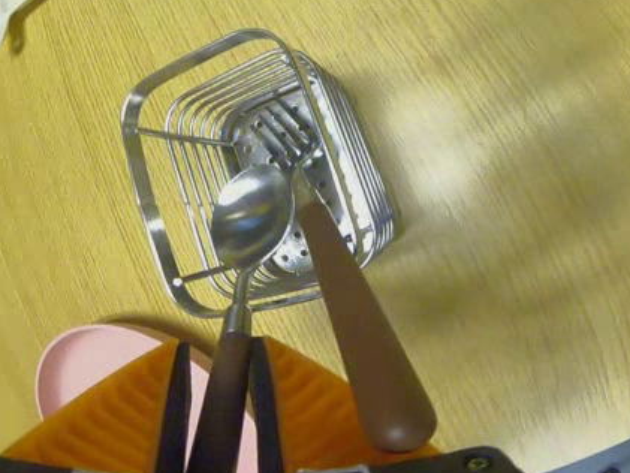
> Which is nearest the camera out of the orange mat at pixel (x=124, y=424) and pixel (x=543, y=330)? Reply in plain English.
For the orange mat at pixel (x=124, y=424) versus pixel (x=543, y=330), closer to the camera is the orange mat at pixel (x=124, y=424).
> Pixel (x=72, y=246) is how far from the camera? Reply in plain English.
The distance from the camera to pixel (x=72, y=246) is 12.1 inches.
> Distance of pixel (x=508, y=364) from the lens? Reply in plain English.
Relative to the camera, pixel (x=508, y=364) sits at a depth of 8.6 inches.
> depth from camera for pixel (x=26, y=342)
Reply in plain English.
Looking through the camera, pixel (x=26, y=342) is about 13.2 inches away.
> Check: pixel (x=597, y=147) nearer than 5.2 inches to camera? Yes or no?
no
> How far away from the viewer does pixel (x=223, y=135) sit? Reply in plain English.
In camera coordinates, pixel (x=223, y=135) has a depth of 9.5 inches.
